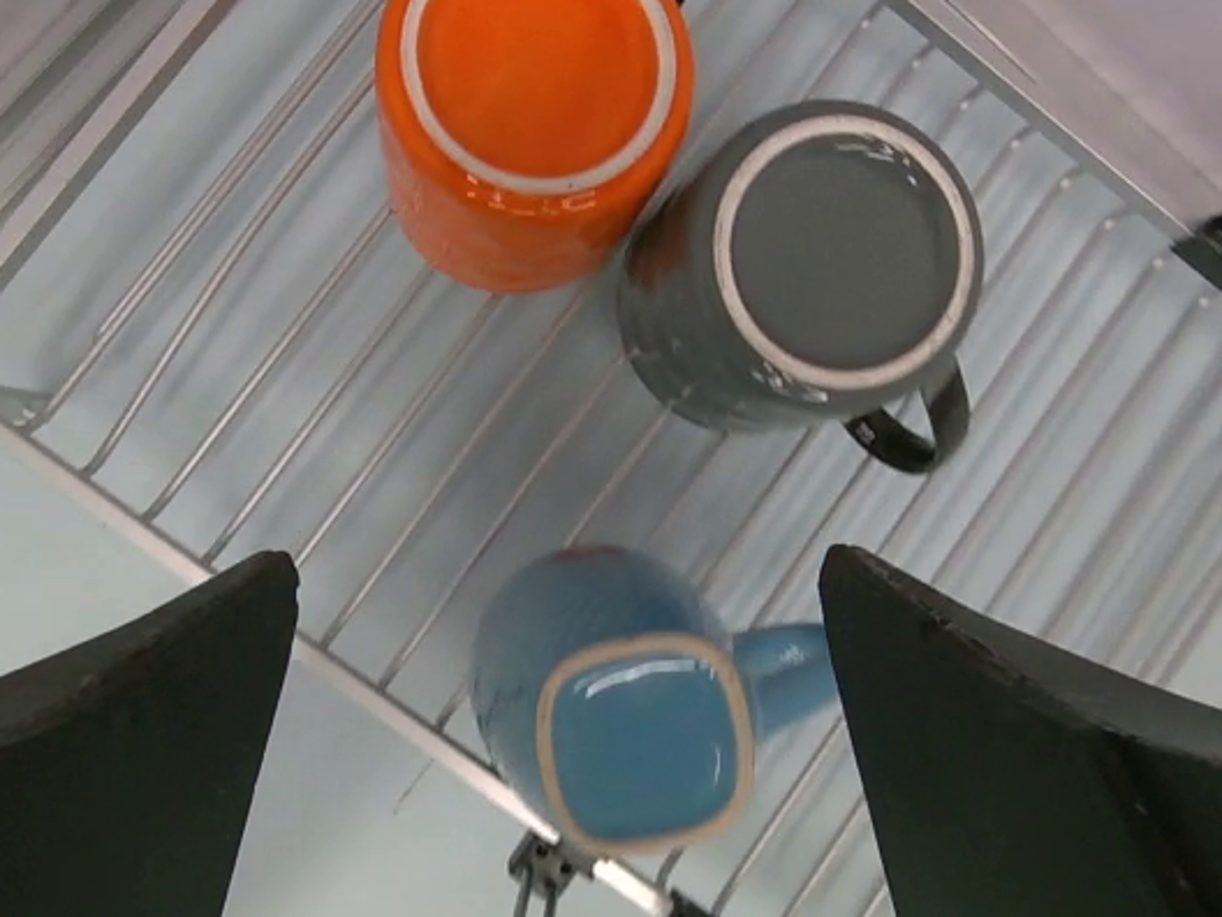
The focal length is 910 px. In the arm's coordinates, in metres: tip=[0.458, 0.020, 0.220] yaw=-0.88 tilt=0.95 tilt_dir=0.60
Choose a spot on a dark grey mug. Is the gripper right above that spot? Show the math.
Dark grey mug: at (804, 283)
Spot straight below the gripper: (498, 543)
Gap right in the image ≈ 0.073 m
Gap up in the image ≈ 0.069 m
Image right, in the arm's axes = (cos(yaw), sin(yaw)) = (cos(-0.88), sin(-0.88)) = (0.637, -0.771)
Image up, in the arm's axes = (-sin(yaw), cos(yaw)) = (0.771, 0.637)
Move = gap right * image right + gap up * image up = 0.073 * (0.637, -0.771) + 0.069 * (0.771, 0.637) = (0.100, -0.012) m
Target = tip + move = (0.458, 0.020) + (0.100, -0.012) = (0.558, 0.008) m
Length of the move = sqrt(0.100^2 + (-0.012)^2) = 0.101 m
Lined up (within 0.02 m)? 0.101 >= 0.02, so no
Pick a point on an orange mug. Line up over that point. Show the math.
Orange mug: at (531, 56)
Spot straight below the gripper: (498, 543)
Gap right in the image ≈ 0.003 m
Gap up in the image ≈ 0.127 m
Image right, in the arm's axes = (cos(yaw), sin(yaw)) = (cos(-0.88), sin(-0.88)) = (0.637, -0.771)
Image up, in the arm's axes = (-sin(yaw), cos(yaw)) = (0.771, 0.637)
Move = gap right * image right + gap up * image up = 0.003 * (0.637, -0.771) + 0.127 * (0.771, 0.637) = (0.100, 0.079) m
Target = tip + move = (0.458, 0.020) + (0.100, 0.079) = (0.558, 0.099) m
Length of the move = sqrt(0.100^2 + 0.079^2) = 0.127 m
Lined up already (within 0.02 m)? 0.127 >= 0.02, so no
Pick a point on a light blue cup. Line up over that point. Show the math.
Light blue cup: at (623, 712)
Spot straight below the gripper: (498, 543)
Gap right in the image ≈ 0.022 m
Gap up in the image ≈ -0.036 m
Image right, in the arm's axes = (cos(yaw), sin(yaw)) = (cos(-0.88), sin(-0.88)) = (0.637, -0.771)
Image up, in the arm's axes = (-sin(yaw), cos(yaw)) = (0.771, 0.637)
Move = gap right * image right + gap up * image up = 0.022 * (0.637, -0.771) + (-0.036) * (0.771, 0.637) = (-0.014, -0.040) m
Target = tip + move = (0.458, 0.020) + (-0.014, -0.040) = (0.444, -0.020) m
Length of the move = sqrt((-0.014)^2 + (-0.040)^2) = 0.042 m
Lined up already (within 0.02 m)? 0.042 >= 0.02, so no
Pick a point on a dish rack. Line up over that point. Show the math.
Dish rack: at (202, 329)
Spot straight below the gripper: (498, 543)
Gap right in the image ≈ -0.110 m
Gap up in the image ≈ 0.080 m
Image right, in the arm's axes = (cos(yaw), sin(yaw)) = (cos(-0.88), sin(-0.88)) = (0.637, -0.771)
Image up, in the arm's axes = (-sin(yaw), cos(yaw)) = (0.771, 0.637)
Move = gap right * image right + gap up * image up = -0.110 * (0.637, -0.771) + 0.080 * (0.771, 0.637) = (-0.008, 0.136) m
Target = tip + move = (0.458, 0.020) + (-0.008, 0.136) = (0.450, 0.156) m
Length of the move = sqrt((-0.008)^2 + 0.136^2) = 0.136 m
Lined up already (within 0.02 m)? 0.136 >= 0.02, so no
